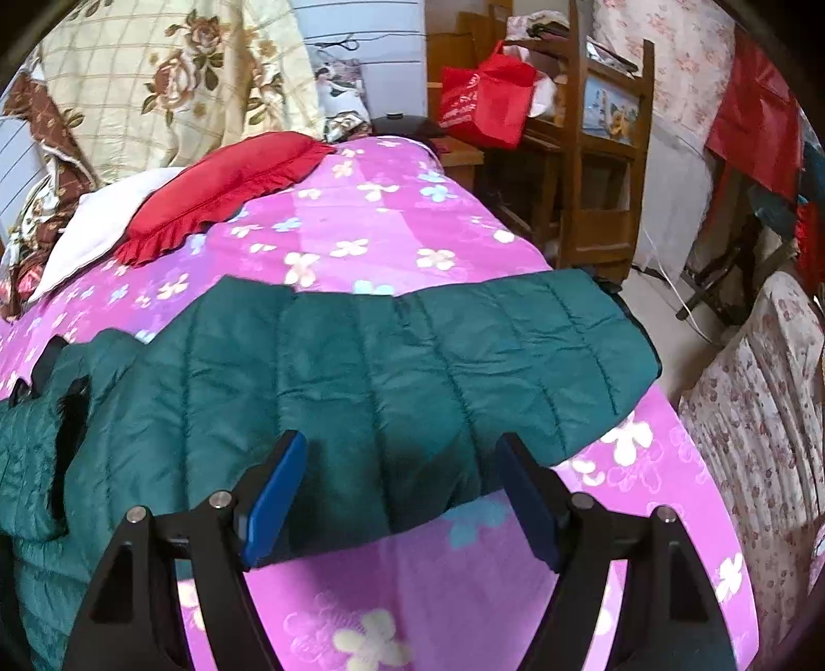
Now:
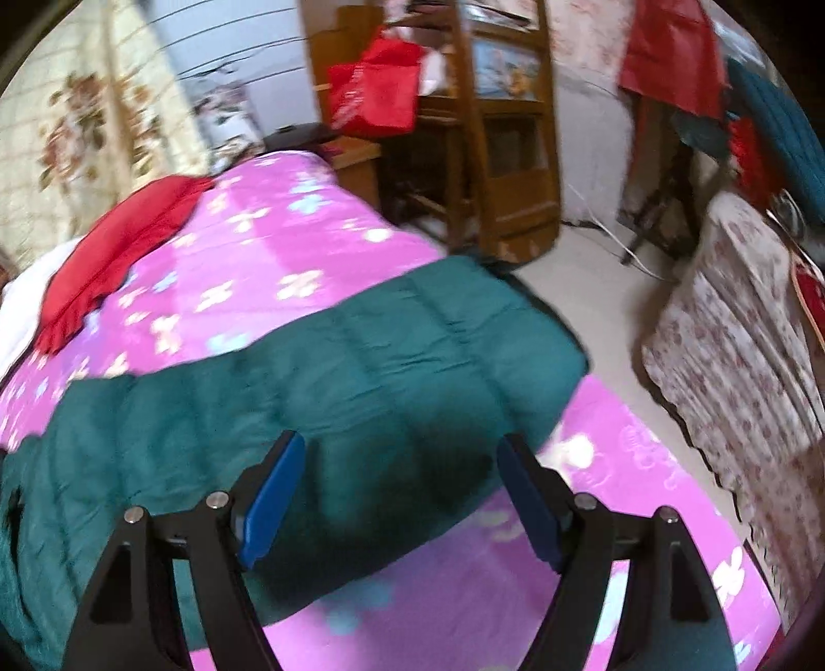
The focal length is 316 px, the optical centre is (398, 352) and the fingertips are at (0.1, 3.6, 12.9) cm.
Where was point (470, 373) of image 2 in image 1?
[586, 354]
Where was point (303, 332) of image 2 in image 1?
[459, 295]
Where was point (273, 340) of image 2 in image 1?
[426, 295]
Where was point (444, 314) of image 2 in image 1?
[569, 309]
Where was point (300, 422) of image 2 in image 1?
[458, 361]
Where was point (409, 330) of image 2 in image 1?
[544, 314]
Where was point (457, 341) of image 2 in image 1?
[578, 330]
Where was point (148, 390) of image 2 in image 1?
[311, 305]
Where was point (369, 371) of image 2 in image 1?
[516, 335]
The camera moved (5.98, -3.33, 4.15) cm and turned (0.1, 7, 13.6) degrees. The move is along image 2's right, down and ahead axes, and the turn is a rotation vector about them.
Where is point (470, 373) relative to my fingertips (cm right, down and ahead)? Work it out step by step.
In image 1: (586, 354)
Lens distortion: too large to triangulate
Estimated depth ≈ 14.7 cm
Right of the camera = (x - centre x) × depth / focal length = (470 - 398) × 14.7 / 316 = 3.3 cm
Down from the camera = (y - centre y) × depth / focal length = (373 - 352) × 14.7 / 316 = 1.0 cm
From the fingertips = (right, down, depth) - fingertips = (3.3, 1.0, 14.7) - (0.1, 3.6, 12.9) = (3.2, -2.6, 1.8) cm
Between the fingers? no
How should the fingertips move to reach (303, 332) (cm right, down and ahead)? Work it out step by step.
In image 1: (459, 295)
Lens distortion: small
Corrected for the turn = (459, 295) rotated by (-0.1, -7, -13.6) degrees = (405, 288)
Parallax in x = 405 - 303 = 102 px
Pixels from centre = 405 - 398 = 7 px
Depth = (focal length × move right - pixels from centre × move ahead) / parallax = (316 × 5.98 - 7 × 4.15) / 102 = (1889.68 - 29.05) / 102 = 1860.63 / 102 = 18.2 cm
Right of the camera = (x - centre x) × depth / focal length = (303 - 398) × 18.2 / 316 = -5.5 cm
Down from the camera = (y - centre y) × depth / focal length = (332 - 352) × 18.2 / 316 = -1.2 cm
From the fingertips = (right, down, depth) - fingertips = (-5.5, -1.2, 18.2) - (0.1, 3.6, 12.9) = (-5.6, -4.8, 5.3) cm
Between the fingers? no
